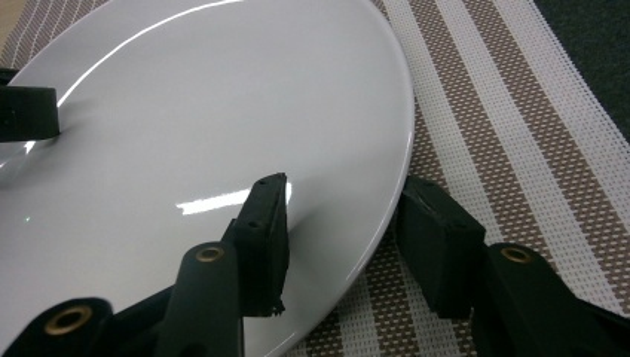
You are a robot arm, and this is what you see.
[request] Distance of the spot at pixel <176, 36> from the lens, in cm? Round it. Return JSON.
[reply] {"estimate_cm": 17}
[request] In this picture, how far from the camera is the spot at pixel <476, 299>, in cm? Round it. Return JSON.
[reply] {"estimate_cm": 7}
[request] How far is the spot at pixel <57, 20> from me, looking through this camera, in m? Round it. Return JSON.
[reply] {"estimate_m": 0.22}
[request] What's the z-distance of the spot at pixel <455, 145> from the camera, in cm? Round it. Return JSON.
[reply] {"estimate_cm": 12}
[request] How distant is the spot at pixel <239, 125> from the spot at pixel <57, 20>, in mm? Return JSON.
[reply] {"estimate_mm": 194}
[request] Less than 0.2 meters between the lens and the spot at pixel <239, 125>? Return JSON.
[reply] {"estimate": true}
